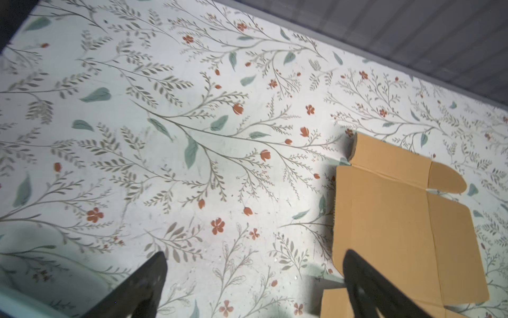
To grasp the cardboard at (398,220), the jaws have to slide right.
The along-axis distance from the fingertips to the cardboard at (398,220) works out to 14 cm.
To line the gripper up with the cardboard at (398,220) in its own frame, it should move 22 cm right and 11 cm down.
